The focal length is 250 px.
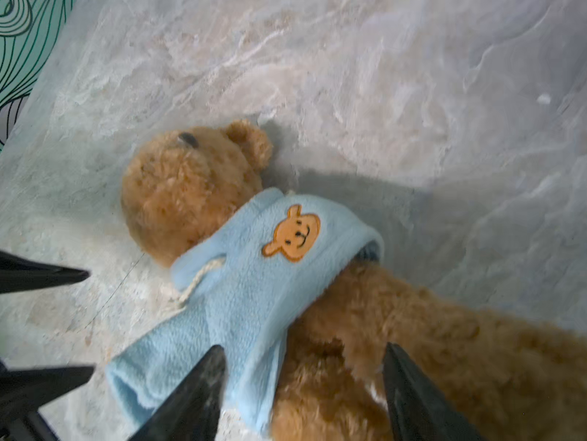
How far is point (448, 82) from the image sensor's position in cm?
21.2

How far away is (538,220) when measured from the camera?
17.0 cm

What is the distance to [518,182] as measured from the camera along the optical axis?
17.9cm

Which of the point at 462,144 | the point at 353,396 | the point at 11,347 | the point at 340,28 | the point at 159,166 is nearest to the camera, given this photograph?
the point at 353,396

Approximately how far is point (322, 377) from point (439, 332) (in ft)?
0.196

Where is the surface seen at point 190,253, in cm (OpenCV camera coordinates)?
(-6.6, 2.0, 16.3)

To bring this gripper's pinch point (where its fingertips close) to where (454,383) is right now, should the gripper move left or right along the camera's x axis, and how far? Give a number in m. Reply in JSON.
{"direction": "right", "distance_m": 0.060}

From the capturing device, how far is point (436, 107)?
0.695 ft

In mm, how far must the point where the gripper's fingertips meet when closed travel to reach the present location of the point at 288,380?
41

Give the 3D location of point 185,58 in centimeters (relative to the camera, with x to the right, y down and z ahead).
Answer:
(-15.2, -21.6, 35.5)

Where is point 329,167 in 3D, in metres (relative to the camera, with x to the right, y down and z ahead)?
(0.035, -0.048, 0.237)

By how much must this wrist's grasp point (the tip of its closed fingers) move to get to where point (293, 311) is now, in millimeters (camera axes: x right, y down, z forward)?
(-2, -7, 30)

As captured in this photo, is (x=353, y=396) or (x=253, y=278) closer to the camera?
(x=353, y=396)

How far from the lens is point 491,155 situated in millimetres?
189

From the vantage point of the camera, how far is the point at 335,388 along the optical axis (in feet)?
0.401

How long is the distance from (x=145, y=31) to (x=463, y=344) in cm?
55.0

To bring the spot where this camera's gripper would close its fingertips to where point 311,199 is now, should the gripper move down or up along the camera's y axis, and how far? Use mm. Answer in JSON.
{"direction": "up", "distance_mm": 62}

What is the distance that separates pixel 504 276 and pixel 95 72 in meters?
0.620

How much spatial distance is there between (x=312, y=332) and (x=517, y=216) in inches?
6.64

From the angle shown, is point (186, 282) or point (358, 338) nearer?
point (358, 338)

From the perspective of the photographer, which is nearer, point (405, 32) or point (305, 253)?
point (305, 253)

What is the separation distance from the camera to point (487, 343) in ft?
0.323

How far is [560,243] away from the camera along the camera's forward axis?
0.534ft

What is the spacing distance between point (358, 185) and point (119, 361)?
200 millimetres

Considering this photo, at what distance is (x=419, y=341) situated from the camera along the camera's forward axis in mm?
110

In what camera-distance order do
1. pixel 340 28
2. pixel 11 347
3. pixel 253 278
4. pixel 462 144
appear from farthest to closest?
pixel 11 347 > pixel 340 28 > pixel 462 144 > pixel 253 278
